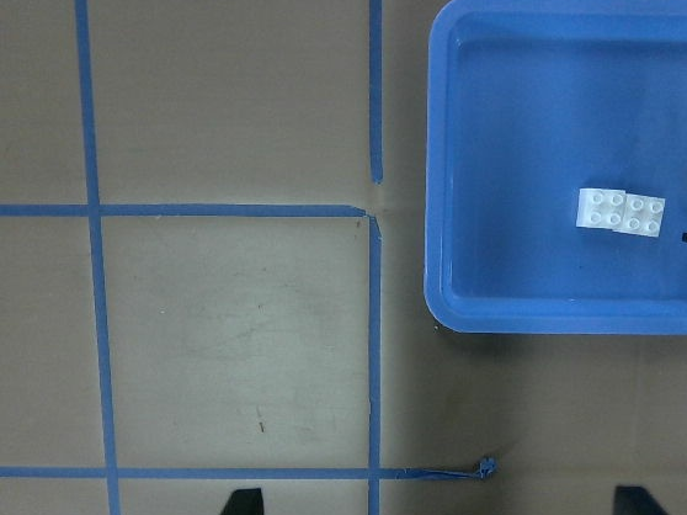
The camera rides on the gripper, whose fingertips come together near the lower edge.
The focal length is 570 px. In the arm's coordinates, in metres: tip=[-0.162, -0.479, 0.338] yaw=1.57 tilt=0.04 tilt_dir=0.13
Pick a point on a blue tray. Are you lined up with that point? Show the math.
Blue tray: pixel (564, 94)
Spot straight below the gripper: (409, 295)
Error right in the picture ≈ 0.132 m
Error up in the picture ≈ 0.169 m
Picture right, in the arm's axes = (cos(yaw), sin(yaw)) = (cos(1.57), sin(1.57)) = (0.001, 1.000)
Picture up, in the arm's axes = (-sin(yaw), cos(yaw)) = (-1.000, 0.001)
Move = error right · picture right + error up · picture up = 0.132 · (0.001, 1.000) + 0.169 · (-1.000, 0.001) = (-0.169, 0.132) m
Target = tip + move = (-0.162, -0.479) + (-0.169, 0.132) = (-0.331, -0.347) m
Length of the move = √((-0.169)² + 0.132²) = 0.214 m
Lined up (within 0.02 m)? 0.214 ≥ 0.02, so no
